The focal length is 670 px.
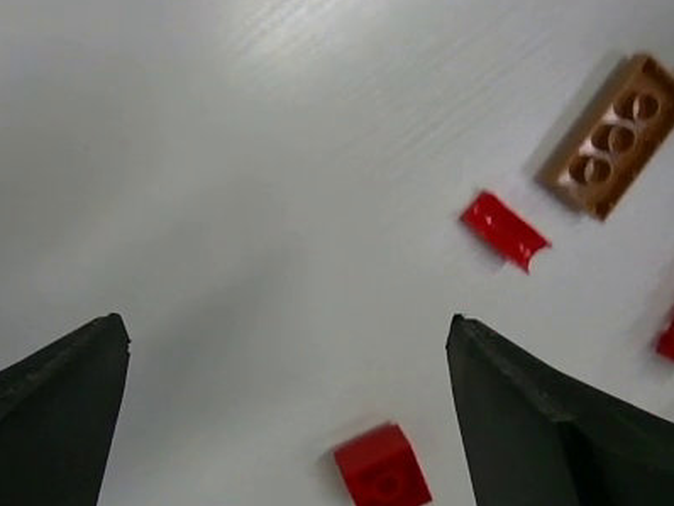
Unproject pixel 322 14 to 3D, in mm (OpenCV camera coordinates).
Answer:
(-5, -89, 246)

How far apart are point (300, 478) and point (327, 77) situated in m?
0.173

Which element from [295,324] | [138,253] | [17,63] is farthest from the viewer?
[295,324]

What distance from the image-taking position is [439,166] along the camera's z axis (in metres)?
0.272

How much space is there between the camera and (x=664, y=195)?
0.299 meters

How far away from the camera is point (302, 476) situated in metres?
0.295

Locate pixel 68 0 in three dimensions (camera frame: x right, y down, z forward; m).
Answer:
(-0.093, -0.088, 0.225)

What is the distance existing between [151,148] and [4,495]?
0.561ft

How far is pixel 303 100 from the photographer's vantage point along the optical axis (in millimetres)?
252

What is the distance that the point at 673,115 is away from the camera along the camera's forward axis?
27.9 cm

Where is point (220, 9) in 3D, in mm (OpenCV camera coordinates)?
(-42, -88, 237)

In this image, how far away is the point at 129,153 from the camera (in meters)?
0.243

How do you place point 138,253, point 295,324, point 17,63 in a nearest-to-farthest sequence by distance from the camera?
point 17,63, point 138,253, point 295,324

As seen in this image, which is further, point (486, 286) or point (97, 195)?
point (486, 286)

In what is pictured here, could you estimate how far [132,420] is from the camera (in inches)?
10.62

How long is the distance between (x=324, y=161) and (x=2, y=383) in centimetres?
17.5

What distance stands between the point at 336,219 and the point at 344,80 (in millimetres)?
54

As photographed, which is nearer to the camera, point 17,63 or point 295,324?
point 17,63

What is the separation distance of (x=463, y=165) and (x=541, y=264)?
0.195 feet

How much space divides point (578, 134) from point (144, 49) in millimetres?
175

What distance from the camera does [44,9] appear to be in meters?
0.224

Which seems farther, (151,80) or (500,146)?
(500,146)

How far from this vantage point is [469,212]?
276 millimetres
